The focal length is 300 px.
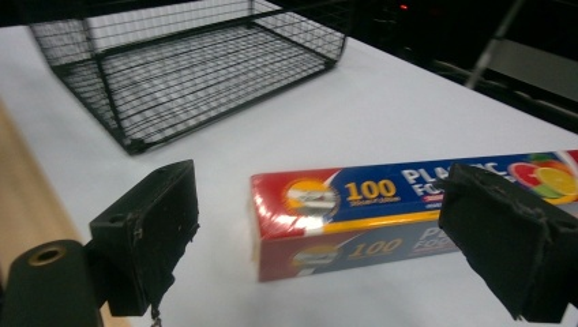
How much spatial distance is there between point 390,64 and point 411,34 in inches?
45.41

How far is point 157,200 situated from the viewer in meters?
0.071

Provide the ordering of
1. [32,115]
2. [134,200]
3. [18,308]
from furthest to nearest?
[32,115] > [134,200] > [18,308]

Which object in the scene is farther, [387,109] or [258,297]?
[387,109]

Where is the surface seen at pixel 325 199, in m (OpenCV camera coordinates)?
(0.023, 0.023, 0.190)

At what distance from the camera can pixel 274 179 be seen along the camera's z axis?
0.651 ft

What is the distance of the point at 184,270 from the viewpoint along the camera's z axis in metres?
0.202

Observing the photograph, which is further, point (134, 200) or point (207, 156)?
point (207, 156)

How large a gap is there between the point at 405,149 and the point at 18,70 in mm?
460

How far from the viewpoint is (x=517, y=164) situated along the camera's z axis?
23.8 cm

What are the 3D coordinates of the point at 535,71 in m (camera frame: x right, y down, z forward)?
(1.197, -0.445, 1.427)

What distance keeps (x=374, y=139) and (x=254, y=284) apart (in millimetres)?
205

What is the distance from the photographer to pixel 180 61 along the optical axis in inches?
15.92

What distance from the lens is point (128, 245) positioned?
0.203 ft

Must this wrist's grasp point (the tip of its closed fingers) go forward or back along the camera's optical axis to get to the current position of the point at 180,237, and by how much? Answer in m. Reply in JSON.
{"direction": "back", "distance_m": 0.030}

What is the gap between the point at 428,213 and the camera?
191mm

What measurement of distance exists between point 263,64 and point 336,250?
1.036ft

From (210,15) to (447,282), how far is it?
1.773 ft

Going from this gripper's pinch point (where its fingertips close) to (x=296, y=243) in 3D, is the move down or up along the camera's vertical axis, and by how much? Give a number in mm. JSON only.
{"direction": "down", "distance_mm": 41}

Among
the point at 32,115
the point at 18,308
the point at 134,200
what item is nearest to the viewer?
the point at 18,308

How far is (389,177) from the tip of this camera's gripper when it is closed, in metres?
0.116

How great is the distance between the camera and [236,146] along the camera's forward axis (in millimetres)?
298

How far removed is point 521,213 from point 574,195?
0.226 metres

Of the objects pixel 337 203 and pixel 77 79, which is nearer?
pixel 337 203

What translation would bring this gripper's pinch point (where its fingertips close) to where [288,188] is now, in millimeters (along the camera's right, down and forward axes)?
(-9, 10, 81)

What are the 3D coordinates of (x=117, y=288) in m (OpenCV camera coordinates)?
(-0.038, 0.028, 0.066)

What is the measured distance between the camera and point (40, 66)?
0.362 m
